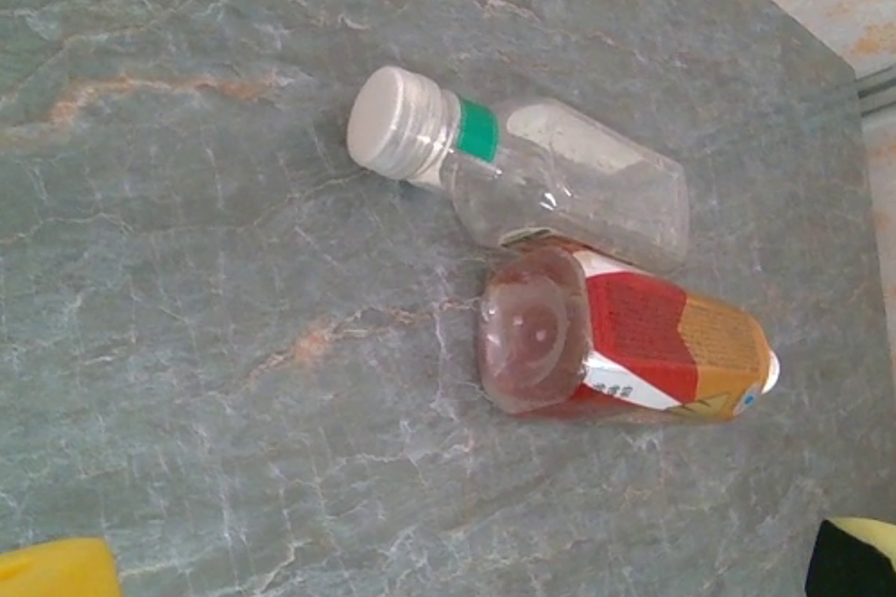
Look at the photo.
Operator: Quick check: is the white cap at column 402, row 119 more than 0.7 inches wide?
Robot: yep
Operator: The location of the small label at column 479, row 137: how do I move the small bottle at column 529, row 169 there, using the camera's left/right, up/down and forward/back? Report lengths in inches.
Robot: left by 0.8 inches, up by 0.4 inches, back by 0.4 inches
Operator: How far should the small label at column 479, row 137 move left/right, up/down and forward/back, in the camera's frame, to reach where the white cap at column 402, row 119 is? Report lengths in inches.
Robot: left by 1.1 inches, up by 0.1 inches, back by 0.7 inches
